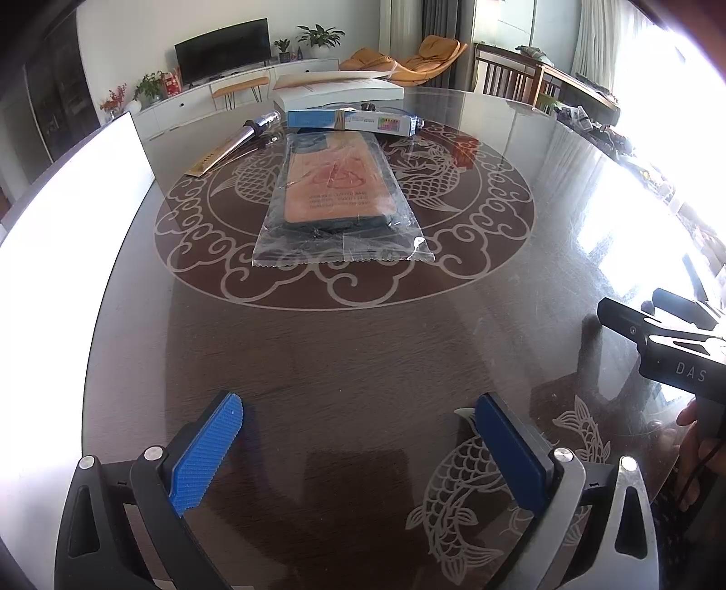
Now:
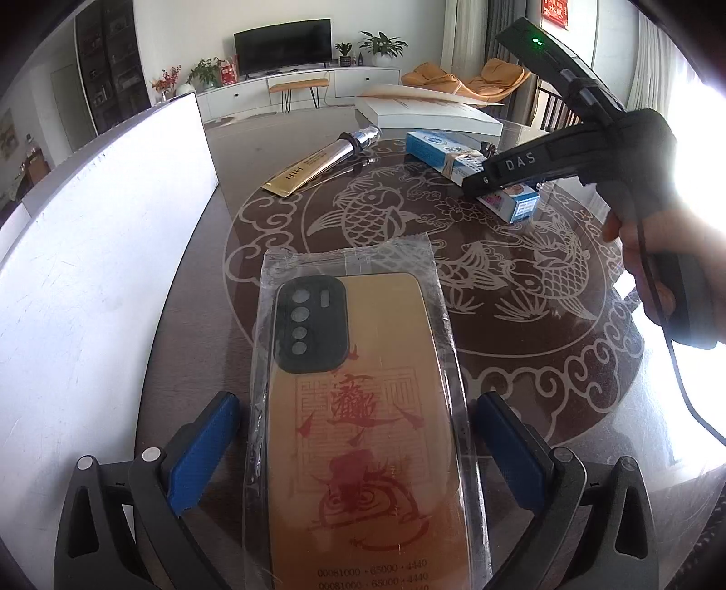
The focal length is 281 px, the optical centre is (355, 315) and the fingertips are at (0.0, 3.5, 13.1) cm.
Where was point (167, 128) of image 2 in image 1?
[107, 147]
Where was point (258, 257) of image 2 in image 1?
[176, 217]
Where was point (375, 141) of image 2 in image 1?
[276, 123]
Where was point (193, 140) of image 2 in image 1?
[130, 152]
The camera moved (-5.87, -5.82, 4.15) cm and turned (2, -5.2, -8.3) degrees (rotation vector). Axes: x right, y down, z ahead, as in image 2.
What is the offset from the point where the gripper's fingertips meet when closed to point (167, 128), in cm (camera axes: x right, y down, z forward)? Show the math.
Same point in image 1: (107, 147)
Lens distortion: too large to triangulate
Estimated depth: about 12.4 cm
Right of the camera: about -12.7 cm
Down from the camera: about -12.6 cm
From the fingertips = (right, down, depth) - fingertips = (-12.7, -12.6, 12.4) - (0.0, 3.5, 13.1) = (-12.7, -16.1, -0.7) cm
Is that point where the fingertips would close? no
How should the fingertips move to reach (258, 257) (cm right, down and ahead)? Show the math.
Same point in image 1: (176, 217)
Lens distortion: too large to triangulate
Estimated depth: about 16.2 cm
Right of the camera: about -6.0 cm
Down from the camera: about -3.6 cm
From the fingertips = (right, down, depth) - fingertips = (-6.0, -3.6, 16.2) - (0.0, 3.5, 13.1) = (-6.0, -7.1, 3.1) cm
Is that point where the fingertips would close? no
